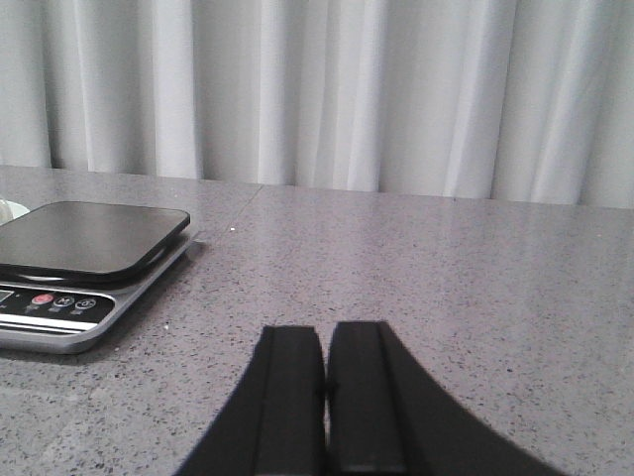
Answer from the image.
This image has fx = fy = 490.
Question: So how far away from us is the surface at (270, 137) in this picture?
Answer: The surface at (270, 137) sits about 72.0 cm away.

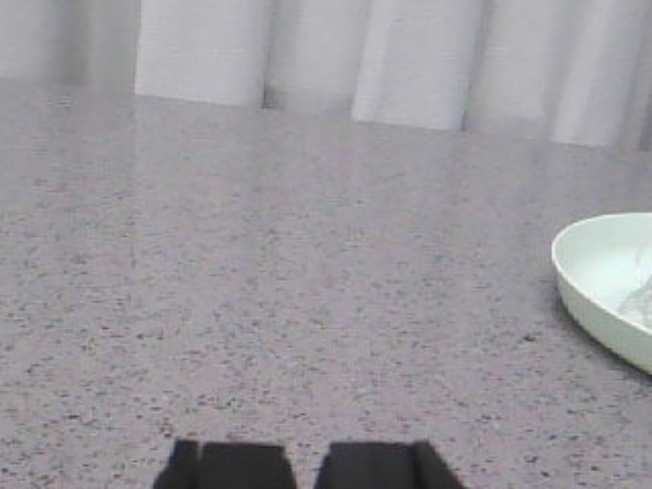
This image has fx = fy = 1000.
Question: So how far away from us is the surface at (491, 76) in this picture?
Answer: The surface at (491, 76) sits about 74.2 cm away.

